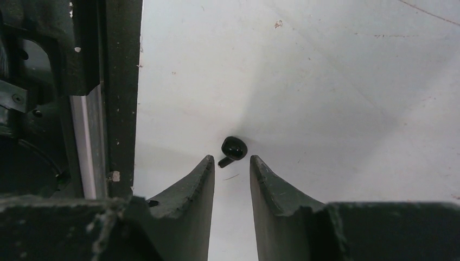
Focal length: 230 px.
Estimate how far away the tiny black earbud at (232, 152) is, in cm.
16.7
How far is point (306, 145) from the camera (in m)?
0.169
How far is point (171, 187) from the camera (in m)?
0.093
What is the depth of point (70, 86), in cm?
14.6
